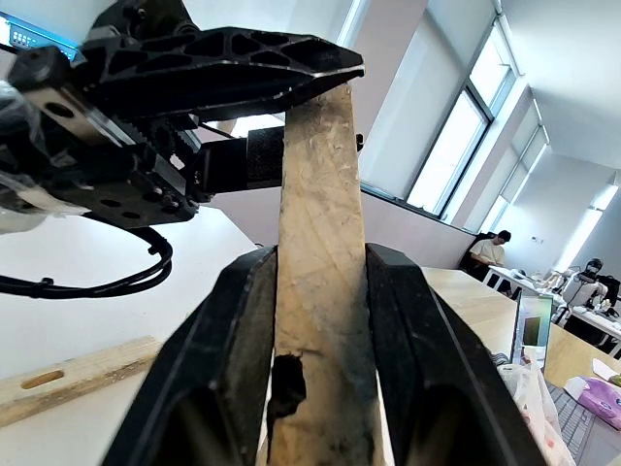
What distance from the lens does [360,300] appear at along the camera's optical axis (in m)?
0.085

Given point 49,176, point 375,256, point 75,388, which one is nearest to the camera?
point 375,256

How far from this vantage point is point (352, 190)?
107 millimetres

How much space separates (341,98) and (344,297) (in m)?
0.086

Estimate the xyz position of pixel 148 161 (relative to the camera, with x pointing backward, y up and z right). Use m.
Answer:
(-0.117, 0.033, -0.066)

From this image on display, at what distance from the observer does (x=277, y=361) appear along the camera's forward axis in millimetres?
76

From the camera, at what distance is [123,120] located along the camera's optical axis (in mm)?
109

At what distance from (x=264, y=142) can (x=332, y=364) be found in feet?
0.420

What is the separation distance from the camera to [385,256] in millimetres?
81

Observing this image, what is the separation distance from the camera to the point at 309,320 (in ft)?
0.265

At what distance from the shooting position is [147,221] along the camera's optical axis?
144 mm

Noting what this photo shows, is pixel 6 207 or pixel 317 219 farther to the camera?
pixel 6 207

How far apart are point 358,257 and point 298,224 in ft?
0.076

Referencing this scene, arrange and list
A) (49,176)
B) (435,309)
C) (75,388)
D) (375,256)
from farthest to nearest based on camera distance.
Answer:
(75,388) → (49,176) → (375,256) → (435,309)

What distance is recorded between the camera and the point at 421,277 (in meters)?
0.068

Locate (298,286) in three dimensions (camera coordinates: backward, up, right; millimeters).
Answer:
(-86, -12, -5)

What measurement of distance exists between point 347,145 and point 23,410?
0.343 m

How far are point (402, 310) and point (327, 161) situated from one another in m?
0.069

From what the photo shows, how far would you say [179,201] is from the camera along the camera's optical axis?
0.139 metres

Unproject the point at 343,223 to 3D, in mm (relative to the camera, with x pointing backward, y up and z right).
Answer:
(-100, 8, 9)

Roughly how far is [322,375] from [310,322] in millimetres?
14

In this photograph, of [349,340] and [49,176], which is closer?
[349,340]
